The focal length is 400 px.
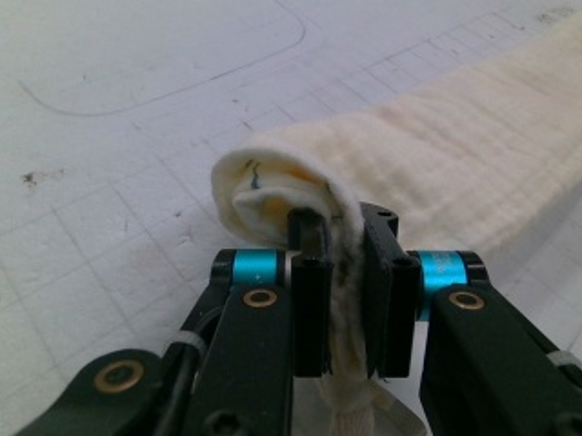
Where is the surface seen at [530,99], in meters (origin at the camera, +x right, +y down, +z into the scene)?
(0.113, -0.056, 0.182)

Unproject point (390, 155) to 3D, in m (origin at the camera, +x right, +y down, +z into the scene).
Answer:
(0.036, -0.022, 0.141)

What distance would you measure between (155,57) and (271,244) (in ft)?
0.402

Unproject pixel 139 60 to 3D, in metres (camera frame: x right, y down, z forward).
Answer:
(-0.070, -0.073, 0.184)

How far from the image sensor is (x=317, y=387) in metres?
0.091

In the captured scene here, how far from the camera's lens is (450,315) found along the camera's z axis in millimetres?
66

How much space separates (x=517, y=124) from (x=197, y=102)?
141mm

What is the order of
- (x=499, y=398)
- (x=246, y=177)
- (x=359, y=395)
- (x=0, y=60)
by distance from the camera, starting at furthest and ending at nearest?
(x=0, y=60)
(x=246, y=177)
(x=359, y=395)
(x=499, y=398)

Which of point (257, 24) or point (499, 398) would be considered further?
point (257, 24)

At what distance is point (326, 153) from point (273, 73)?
7.9 cm

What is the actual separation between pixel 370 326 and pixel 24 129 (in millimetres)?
146

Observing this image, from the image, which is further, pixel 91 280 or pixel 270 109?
pixel 270 109

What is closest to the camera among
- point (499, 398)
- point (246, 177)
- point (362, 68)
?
point (499, 398)

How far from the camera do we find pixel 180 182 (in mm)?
146

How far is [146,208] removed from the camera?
0.450 feet

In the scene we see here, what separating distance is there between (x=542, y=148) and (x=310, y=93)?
0.106 meters

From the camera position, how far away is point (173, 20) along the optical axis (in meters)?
0.208

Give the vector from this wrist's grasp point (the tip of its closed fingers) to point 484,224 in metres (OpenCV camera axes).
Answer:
(0.052, -0.005, 0.015)

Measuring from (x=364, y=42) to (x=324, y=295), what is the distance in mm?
188

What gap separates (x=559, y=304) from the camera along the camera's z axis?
13.7cm

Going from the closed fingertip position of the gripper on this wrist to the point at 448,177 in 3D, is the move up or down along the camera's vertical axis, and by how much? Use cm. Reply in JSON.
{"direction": "up", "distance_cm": 2.2}

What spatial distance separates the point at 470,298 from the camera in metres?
0.071

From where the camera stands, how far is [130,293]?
0.389 ft

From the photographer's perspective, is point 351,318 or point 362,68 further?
point 362,68

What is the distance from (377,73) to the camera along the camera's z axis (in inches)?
8.10

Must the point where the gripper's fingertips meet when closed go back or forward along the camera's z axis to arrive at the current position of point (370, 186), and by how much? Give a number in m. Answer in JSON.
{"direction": "forward", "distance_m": 0.020}

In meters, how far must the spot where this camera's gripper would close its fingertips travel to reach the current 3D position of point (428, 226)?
0.033
